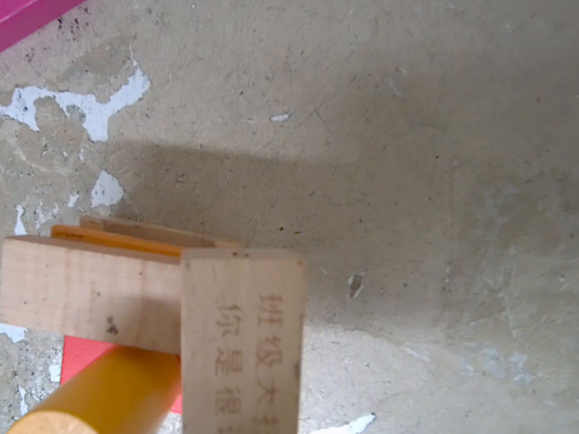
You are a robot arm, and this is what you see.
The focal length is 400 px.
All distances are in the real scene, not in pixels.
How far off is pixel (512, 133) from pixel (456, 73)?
~30 millimeters
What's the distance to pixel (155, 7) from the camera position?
~166 millimeters
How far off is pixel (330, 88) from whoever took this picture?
~168 millimeters
